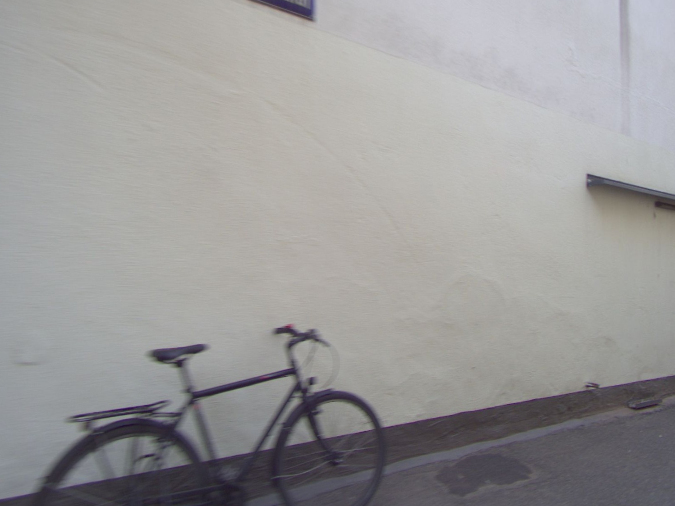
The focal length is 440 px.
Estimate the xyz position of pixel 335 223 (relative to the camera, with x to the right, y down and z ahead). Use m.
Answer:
(-0.01, -0.19, 2.99)

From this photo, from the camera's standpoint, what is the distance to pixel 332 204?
300cm

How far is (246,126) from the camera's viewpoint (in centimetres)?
266

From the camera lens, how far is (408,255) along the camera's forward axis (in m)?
3.33

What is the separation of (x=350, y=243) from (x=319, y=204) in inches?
13.8

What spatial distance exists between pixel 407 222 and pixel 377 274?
0.45 m

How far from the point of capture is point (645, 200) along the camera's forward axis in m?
5.18

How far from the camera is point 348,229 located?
3.07 metres

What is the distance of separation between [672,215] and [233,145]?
550 cm

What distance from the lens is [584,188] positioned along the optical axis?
455 centimetres

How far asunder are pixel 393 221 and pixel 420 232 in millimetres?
282

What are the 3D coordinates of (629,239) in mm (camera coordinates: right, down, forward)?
(3234, -138, 4985)

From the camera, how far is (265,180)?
108 inches

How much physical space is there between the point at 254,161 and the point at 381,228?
3.39 ft

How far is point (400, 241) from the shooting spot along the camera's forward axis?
10.8 ft

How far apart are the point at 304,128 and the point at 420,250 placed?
124cm

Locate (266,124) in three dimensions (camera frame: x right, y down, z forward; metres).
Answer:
(-0.43, -0.76, 2.72)

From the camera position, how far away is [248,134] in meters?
2.67

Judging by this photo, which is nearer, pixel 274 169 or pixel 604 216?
pixel 274 169
